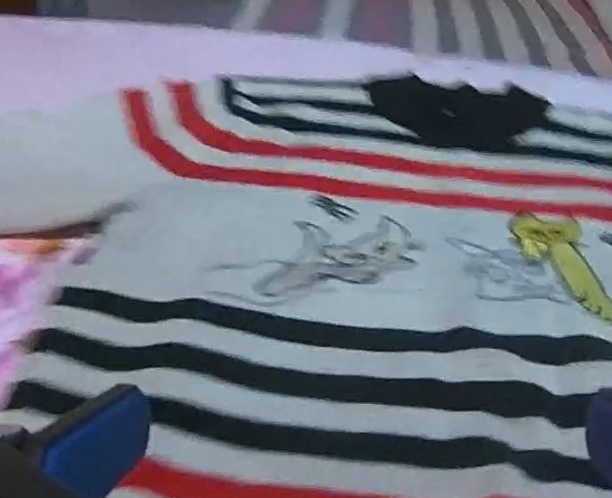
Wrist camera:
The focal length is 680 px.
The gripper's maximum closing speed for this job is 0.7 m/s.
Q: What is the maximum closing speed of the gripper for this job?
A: The maximum closing speed is 0.7 m/s.
Q: For this image, determine the depth of the point at (362, 404).
A: 299 millimetres
Q: Determine whether the point at (19, 413) is positioned farther from the camera than the point at (522, 244).
A: no
Q: Which is nearer in depth, the point at (4, 50) or the small knitted sweater @ (417, 305)?
A: the small knitted sweater @ (417, 305)
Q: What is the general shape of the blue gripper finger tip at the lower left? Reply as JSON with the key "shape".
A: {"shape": "elongated block with rounded corners"}
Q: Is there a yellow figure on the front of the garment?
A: Yes, there is a yellow figure on the right side of the front.
Q: hey which is further back, the point at (357, 385) or the point at (15, 491)
A: the point at (357, 385)
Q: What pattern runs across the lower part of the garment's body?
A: It has horizontal dark stripes on a pale background, with a red stripe below them.
